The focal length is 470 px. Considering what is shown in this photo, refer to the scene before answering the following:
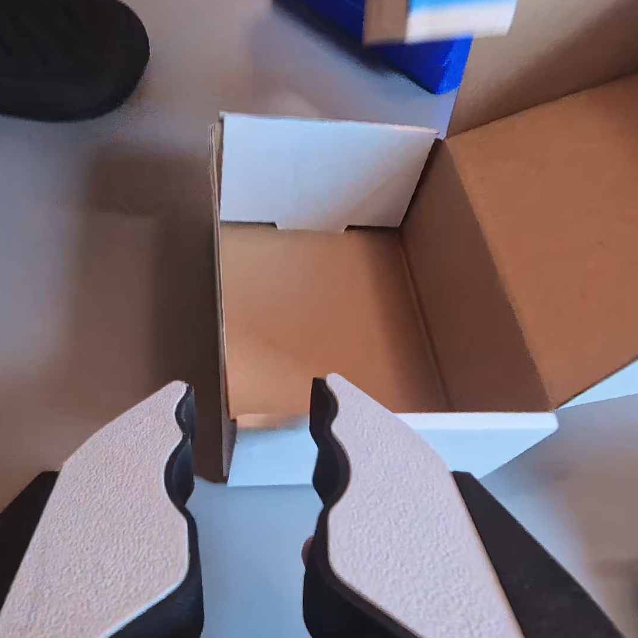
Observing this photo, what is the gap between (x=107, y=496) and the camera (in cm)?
7.8

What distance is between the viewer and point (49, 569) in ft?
0.203

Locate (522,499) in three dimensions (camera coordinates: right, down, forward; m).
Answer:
(0.083, 0.077, 0.198)

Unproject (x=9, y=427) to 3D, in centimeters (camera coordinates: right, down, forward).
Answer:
(-12.2, 4.3, 16.7)

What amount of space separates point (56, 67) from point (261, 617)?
1.024 feet

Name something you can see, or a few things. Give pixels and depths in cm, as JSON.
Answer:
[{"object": "box", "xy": [549, 230], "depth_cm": 20.9}]

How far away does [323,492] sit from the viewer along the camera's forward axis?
0.102 meters

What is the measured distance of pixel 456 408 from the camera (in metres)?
0.213

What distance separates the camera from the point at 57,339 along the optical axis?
0.198 metres

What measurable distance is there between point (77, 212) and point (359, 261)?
0.149 m

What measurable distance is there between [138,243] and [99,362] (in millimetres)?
74

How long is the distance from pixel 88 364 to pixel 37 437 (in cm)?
3.8

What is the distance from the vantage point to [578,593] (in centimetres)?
6.9

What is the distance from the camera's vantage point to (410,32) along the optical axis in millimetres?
190

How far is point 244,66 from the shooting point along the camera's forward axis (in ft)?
1.213
